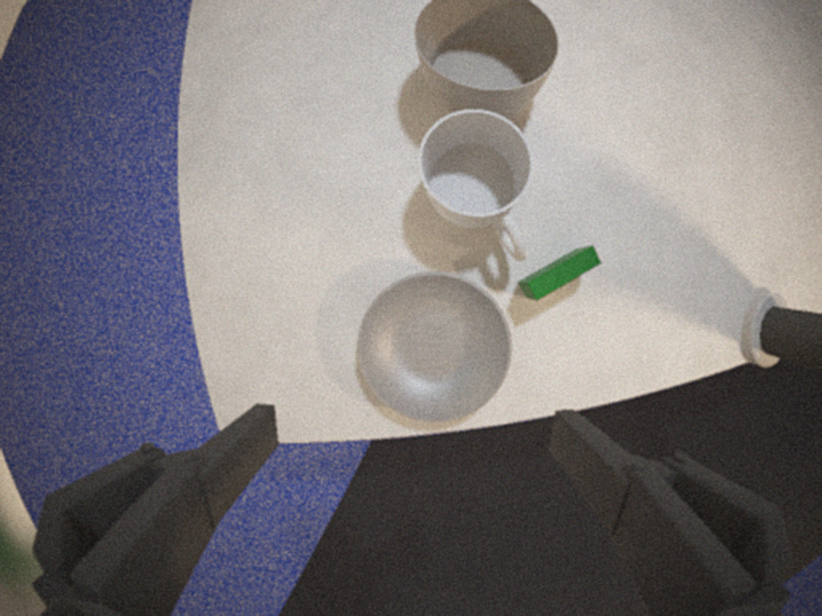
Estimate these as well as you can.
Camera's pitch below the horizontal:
81 deg
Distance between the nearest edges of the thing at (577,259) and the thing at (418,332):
2.7 centimeters
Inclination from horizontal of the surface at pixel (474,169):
0 deg
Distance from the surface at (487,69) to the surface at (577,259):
21.3 centimeters
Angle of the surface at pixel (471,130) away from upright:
1 deg
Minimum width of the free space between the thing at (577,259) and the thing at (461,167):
1.6 centimeters
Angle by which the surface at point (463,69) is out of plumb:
90 deg
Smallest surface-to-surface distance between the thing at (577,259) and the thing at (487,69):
13.5 centimeters
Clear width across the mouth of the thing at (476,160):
8.2 centimeters
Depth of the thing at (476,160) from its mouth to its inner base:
6.8 centimeters
